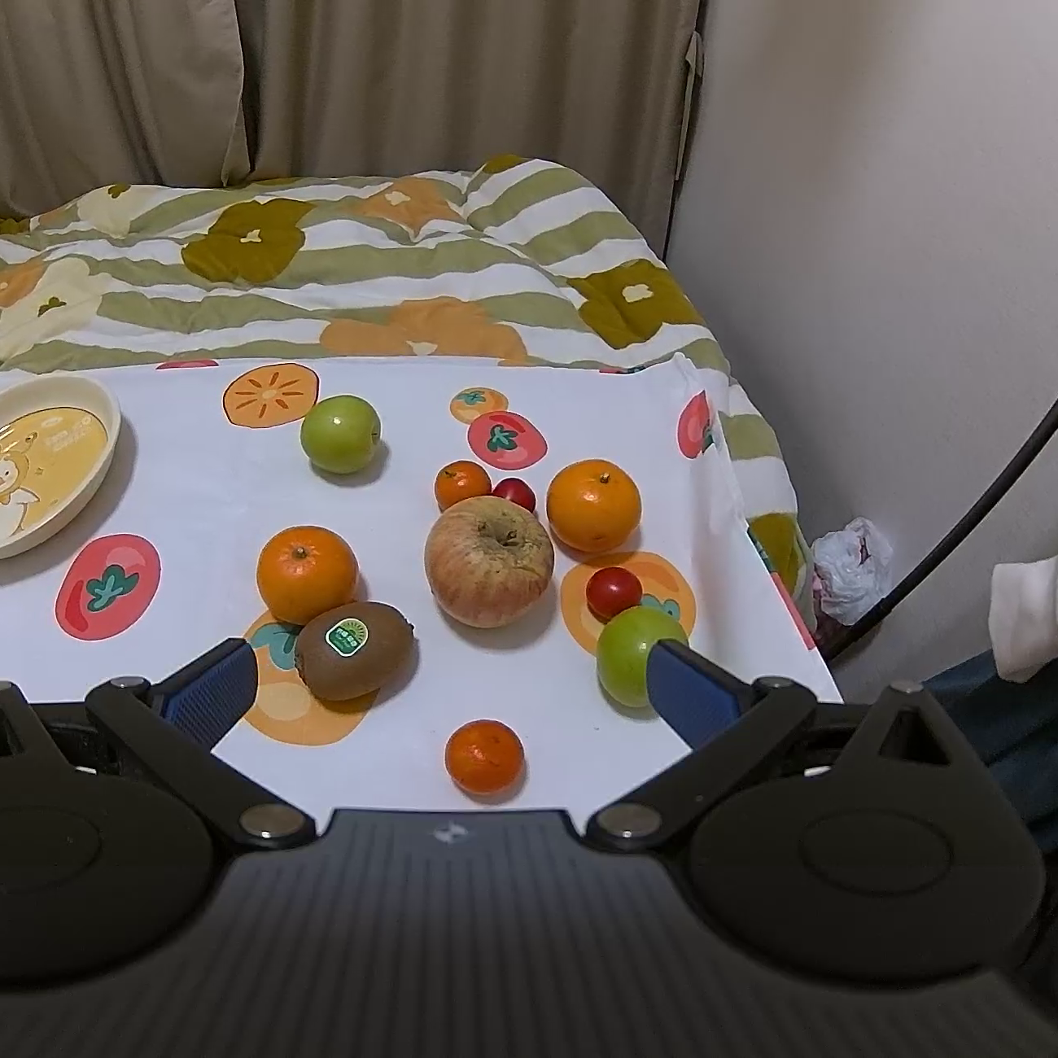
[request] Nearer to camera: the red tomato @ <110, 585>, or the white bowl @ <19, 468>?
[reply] The red tomato.
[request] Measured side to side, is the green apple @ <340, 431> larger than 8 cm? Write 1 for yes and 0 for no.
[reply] 0
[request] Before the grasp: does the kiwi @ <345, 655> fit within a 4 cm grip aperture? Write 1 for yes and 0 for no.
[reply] 0
